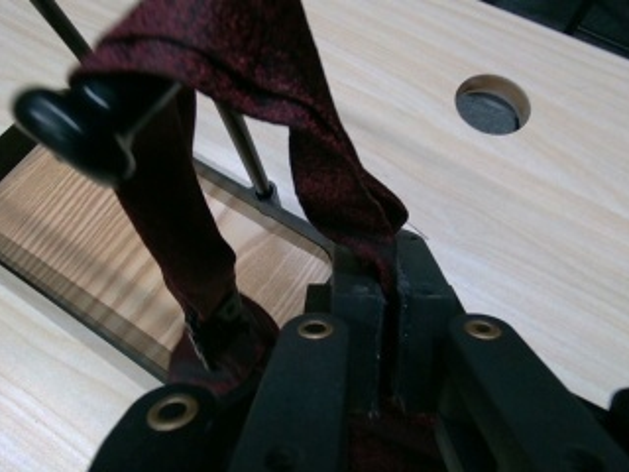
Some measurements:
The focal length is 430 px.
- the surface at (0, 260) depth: 9 inches
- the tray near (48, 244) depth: 10 inches
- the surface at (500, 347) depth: 3 inches
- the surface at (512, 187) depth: 10 inches
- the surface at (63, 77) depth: 12 inches
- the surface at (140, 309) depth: 9 inches
